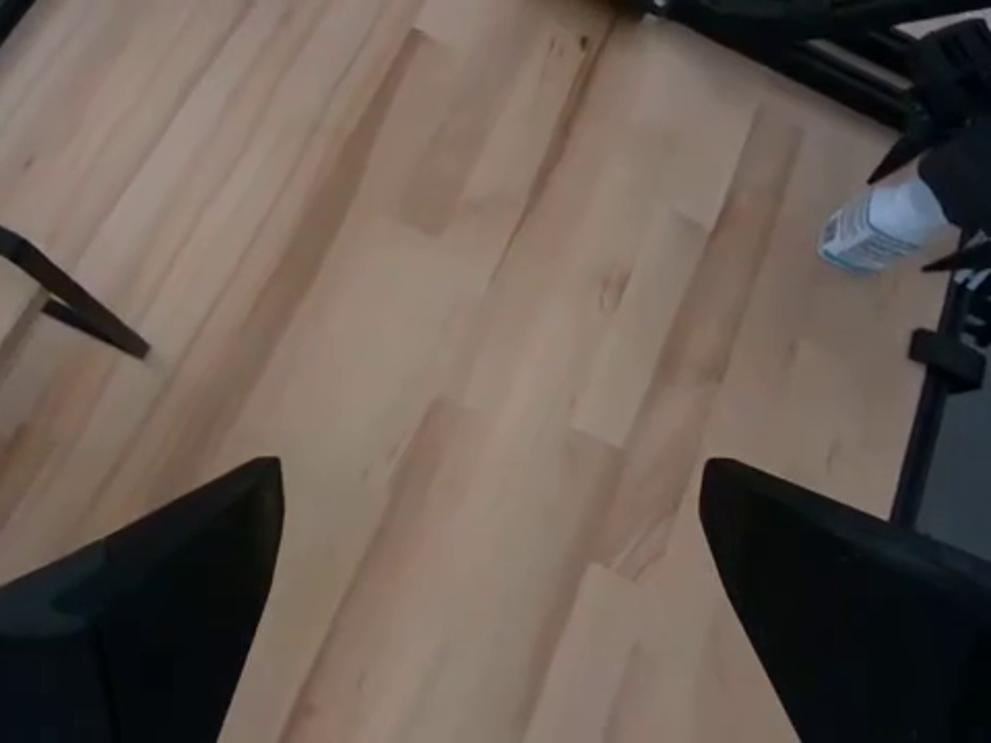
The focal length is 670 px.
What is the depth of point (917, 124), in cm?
42.1
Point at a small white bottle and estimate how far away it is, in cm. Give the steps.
Pixel: (884, 225)
Opposite edges: (862, 196), (895, 258)
Apparent size = sqrt((895 - 862)^2 + (258 - 196)^2) = 70 px
Real size ≈ 5.1 cm
Depth = focal length * real size / apparent size = 670 * 5.1 / 70 = 48.8 cm
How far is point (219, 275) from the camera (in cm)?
45.6
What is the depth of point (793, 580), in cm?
8.4
